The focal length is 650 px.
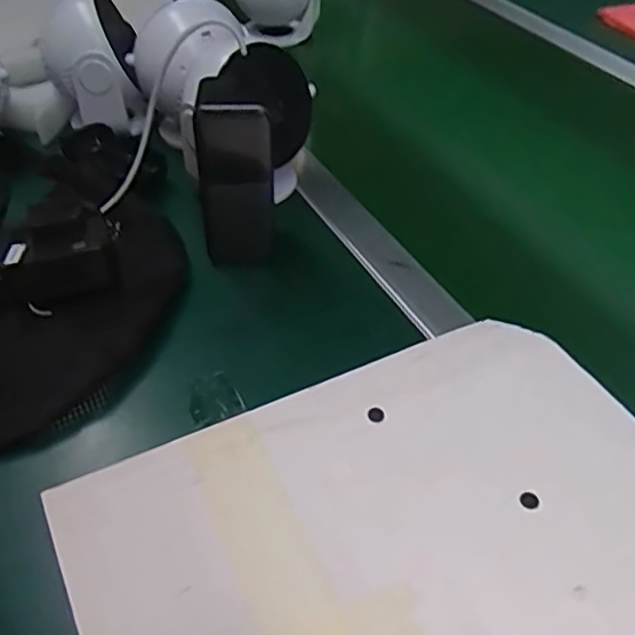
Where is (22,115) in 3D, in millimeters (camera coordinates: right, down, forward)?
(-294, -200, 640)

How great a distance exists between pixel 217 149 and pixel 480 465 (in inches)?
10.79

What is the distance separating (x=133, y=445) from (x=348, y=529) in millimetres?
142

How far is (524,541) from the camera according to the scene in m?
0.35

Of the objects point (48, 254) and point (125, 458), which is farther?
point (48, 254)

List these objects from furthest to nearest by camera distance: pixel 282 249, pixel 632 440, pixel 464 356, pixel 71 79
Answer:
pixel 71 79, pixel 282 249, pixel 464 356, pixel 632 440

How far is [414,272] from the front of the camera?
515mm

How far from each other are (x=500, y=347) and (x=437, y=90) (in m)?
1.44

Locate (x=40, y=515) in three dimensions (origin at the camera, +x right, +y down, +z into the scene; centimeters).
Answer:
(-15.9, 11.4, 35.3)

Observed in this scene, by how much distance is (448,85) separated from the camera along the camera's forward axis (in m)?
1.71

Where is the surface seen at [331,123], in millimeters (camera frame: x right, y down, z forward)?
(31, -460, 1590)

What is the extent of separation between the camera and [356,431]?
406 millimetres

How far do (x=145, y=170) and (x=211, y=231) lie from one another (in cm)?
10.4

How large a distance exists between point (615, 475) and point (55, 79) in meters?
0.59

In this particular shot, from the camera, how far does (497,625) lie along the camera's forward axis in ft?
1.05

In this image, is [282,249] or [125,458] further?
[282,249]

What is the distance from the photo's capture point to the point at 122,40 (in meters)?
0.61

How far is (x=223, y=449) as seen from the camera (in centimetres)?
38.9

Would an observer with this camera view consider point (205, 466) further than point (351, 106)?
No

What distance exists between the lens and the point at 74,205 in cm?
50.6

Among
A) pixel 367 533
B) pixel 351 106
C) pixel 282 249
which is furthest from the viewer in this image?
pixel 351 106

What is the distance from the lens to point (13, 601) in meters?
0.31

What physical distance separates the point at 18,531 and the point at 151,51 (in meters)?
0.46
